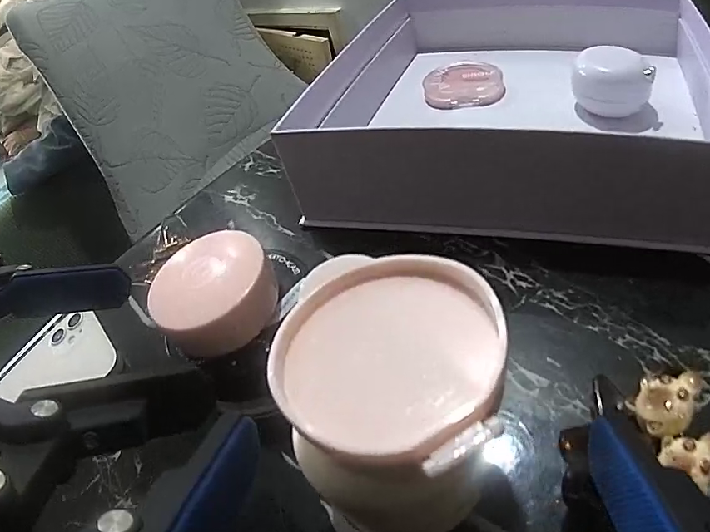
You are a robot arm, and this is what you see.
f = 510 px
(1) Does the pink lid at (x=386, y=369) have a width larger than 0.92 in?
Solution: yes
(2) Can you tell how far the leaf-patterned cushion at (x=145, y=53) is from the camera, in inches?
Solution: Close to 28.4 in.
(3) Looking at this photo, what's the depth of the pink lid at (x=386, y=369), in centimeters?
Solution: 11.9 cm.
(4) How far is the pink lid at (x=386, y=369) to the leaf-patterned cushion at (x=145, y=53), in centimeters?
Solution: About 86.2 cm apart.
